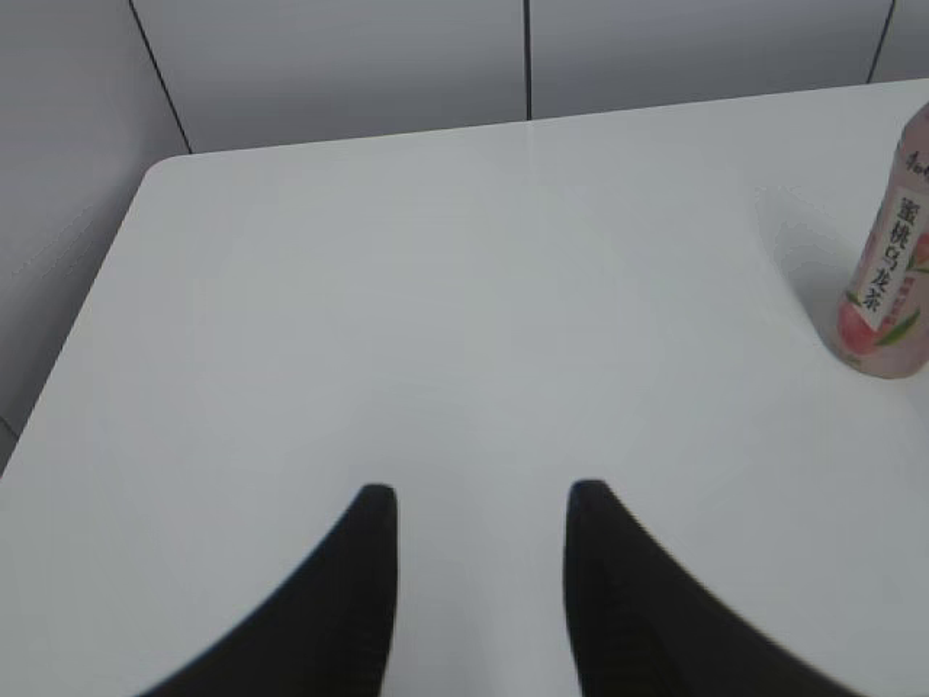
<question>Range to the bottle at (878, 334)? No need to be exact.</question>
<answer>Roughly 40 centimetres from the viewpoint.</answer>
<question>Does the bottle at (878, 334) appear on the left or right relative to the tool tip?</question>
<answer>The bottle at (878, 334)? right.</answer>
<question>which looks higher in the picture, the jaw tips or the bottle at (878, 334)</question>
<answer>The bottle at (878, 334) is higher in the picture.</answer>
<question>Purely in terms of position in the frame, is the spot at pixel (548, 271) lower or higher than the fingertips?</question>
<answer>The spot at pixel (548, 271) is higher in the frame.</answer>
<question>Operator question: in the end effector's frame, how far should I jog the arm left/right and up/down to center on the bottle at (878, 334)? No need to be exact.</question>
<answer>It's 23 centimetres to the right and 7 centimetres down in the gripper's frame.</answer>
